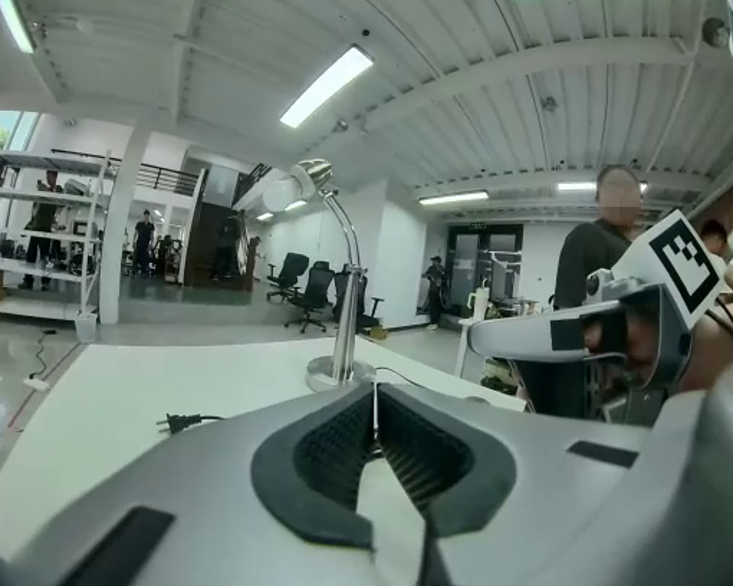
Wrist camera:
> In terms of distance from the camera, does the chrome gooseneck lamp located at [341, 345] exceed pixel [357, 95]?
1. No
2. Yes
1
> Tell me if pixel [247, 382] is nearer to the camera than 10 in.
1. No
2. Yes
1
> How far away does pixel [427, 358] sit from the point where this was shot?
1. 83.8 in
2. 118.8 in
2
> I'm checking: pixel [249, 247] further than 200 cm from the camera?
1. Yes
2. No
1
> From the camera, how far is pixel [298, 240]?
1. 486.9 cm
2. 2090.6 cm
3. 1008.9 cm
1
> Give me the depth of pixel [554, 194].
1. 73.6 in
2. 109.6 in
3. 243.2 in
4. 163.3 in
2
